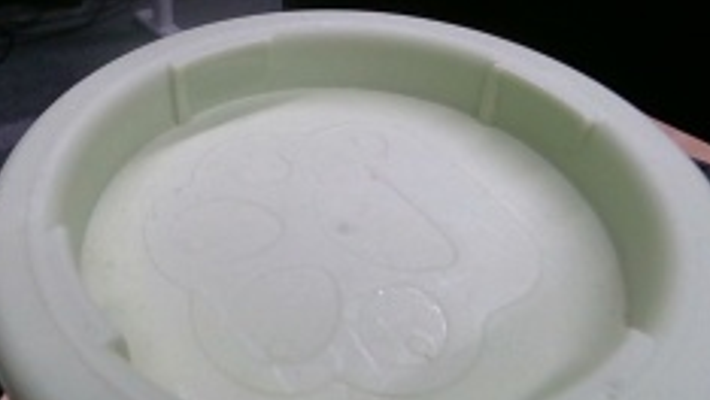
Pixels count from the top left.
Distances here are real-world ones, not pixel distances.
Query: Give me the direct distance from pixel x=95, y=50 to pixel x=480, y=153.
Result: Estimated: 199.1 cm.
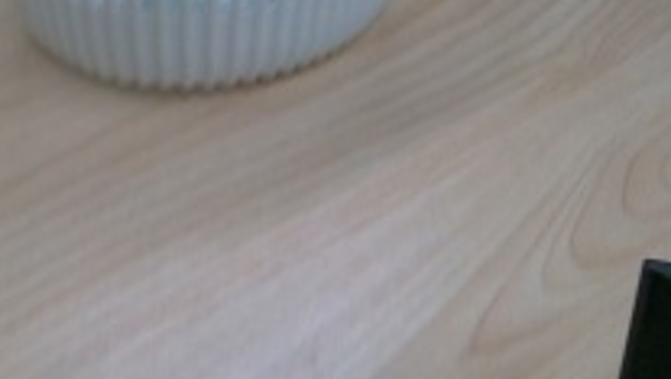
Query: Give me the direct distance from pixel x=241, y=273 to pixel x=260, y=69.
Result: Estimated: 8.6 cm.
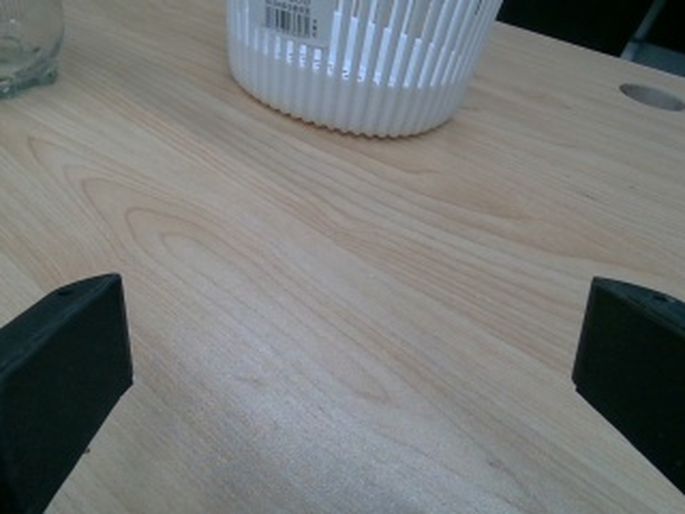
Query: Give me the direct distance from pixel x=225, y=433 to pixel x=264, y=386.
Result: Estimated: 1.8 cm.
